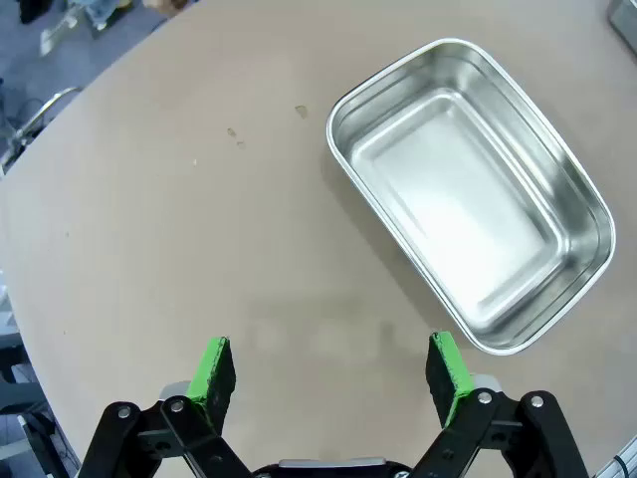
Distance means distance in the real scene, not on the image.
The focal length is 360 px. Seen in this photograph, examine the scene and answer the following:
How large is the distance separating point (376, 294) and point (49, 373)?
1.085 feet

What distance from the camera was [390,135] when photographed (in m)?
0.253

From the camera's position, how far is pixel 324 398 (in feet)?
0.793

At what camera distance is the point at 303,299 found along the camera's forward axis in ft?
0.824

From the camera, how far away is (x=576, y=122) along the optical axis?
23.4cm

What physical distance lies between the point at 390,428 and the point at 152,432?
0.195m

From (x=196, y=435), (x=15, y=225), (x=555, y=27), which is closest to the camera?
(x=196, y=435)

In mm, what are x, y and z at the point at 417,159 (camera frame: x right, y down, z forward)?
(72, -61, 249)

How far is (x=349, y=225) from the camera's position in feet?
0.827

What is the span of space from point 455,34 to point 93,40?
1915 millimetres

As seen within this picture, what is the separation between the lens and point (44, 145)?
30.8 cm

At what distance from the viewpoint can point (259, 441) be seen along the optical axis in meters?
0.245

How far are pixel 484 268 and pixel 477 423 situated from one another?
0.173 metres

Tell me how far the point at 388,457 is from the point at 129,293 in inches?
9.54

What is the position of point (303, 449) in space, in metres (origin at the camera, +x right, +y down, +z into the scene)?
(-0.011, 0.153, 0.240)

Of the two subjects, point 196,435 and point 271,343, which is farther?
point 271,343

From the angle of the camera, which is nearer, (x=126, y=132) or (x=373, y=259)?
(x=373, y=259)

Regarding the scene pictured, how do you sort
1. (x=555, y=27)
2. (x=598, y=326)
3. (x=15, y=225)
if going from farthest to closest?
(x=15, y=225) > (x=555, y=27) > (x=598, y=326)

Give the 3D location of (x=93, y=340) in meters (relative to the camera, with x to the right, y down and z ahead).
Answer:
(-0.202, 0.086, 0.273)

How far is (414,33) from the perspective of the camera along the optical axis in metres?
0.260

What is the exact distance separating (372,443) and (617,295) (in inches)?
8.92

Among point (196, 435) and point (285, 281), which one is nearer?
point (196, 435)

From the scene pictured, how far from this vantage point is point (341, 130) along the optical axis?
0.230 m
